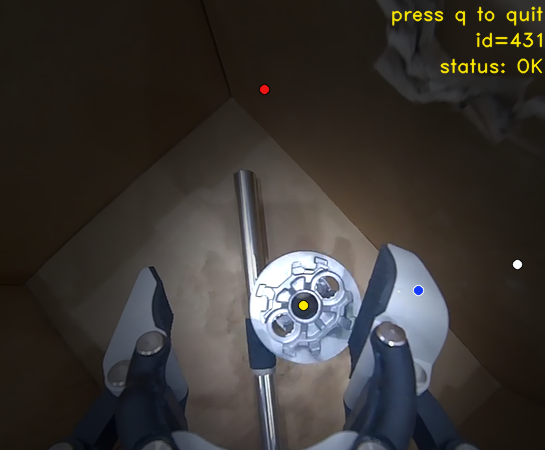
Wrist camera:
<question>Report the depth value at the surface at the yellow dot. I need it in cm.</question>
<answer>~14.9 centimeters</answer>
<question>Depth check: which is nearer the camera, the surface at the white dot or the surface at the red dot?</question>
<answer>The surface at the white dot</answer>
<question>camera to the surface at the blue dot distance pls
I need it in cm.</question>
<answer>~8.7 centimeters</answer>
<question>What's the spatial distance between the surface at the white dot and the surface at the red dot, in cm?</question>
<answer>~15.0 centimeters</answer>
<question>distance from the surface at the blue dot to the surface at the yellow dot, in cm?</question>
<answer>~7.2 centimeters</answer>
